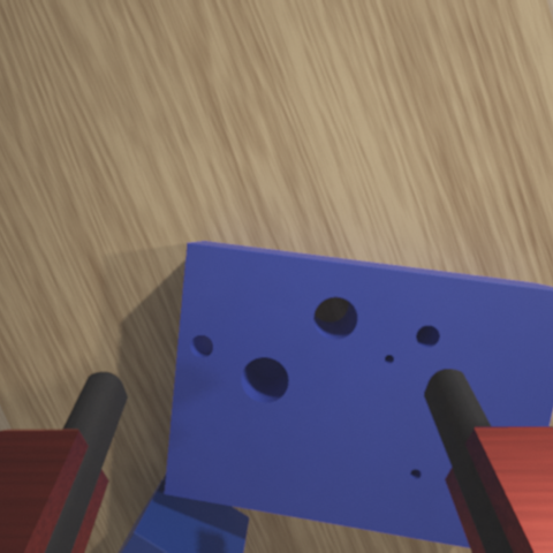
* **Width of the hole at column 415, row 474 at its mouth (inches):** 0.2 inches
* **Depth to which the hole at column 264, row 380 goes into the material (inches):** 1.3 inches
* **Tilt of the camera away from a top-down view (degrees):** 8 degrees
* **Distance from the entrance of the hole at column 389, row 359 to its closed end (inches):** 0.3 inches
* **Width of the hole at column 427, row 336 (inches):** 0.4 inches
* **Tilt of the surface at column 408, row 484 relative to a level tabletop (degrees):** 1 degree
